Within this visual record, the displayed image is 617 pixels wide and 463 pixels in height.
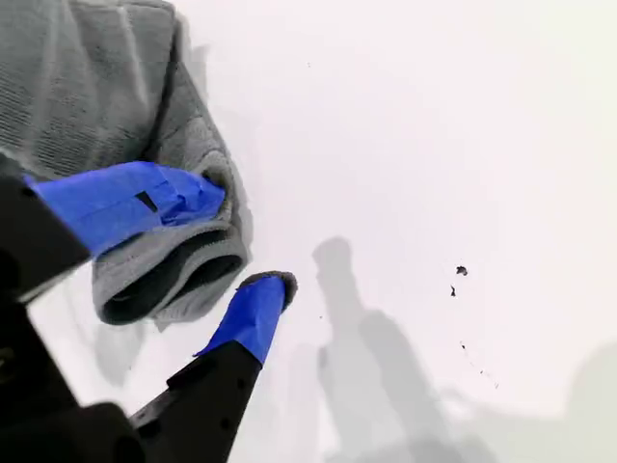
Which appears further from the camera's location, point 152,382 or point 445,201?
point 152,382

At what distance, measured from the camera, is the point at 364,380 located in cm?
19.0

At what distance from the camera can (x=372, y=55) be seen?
0.198 m

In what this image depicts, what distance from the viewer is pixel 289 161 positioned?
218mm

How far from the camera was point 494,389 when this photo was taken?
162 millimetres

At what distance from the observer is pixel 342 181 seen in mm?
201

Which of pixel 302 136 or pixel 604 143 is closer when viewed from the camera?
pixel 604 143

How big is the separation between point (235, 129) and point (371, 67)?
8.1cm

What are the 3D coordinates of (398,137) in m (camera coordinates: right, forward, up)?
(0.037, 0.188, 0.040)

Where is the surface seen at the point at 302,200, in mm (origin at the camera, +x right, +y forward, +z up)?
(-5, 212, 15)

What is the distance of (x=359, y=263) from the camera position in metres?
0.194

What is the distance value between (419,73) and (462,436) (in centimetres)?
14.7

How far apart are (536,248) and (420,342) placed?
57mm

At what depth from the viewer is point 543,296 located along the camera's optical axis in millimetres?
154

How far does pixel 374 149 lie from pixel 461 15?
0.062 metres

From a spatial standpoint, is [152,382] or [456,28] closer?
[456,28]

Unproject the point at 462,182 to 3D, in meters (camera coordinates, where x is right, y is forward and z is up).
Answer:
(0.059, 0.173, 0.019)

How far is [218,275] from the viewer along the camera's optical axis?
218mm

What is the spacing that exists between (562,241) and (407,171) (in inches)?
2.51

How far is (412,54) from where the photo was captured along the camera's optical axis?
188 mm

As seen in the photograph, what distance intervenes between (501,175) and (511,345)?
0.063 metres
